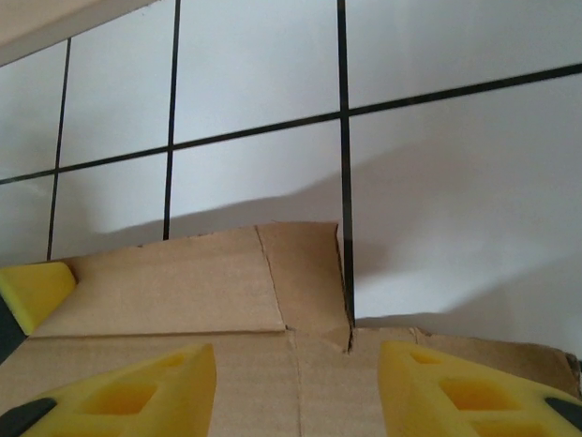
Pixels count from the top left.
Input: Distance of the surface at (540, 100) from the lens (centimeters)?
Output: approximately 13.3 centimeters
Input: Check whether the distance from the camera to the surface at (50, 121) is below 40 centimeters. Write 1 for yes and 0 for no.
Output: 1
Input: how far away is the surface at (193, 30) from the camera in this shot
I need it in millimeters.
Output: approximately 211 millimeters
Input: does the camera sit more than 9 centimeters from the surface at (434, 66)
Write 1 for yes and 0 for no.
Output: 1
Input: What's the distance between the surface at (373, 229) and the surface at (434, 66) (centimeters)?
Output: approximately 7.1 centimeters
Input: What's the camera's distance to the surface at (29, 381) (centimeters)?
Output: approximately 22.6 centimeters
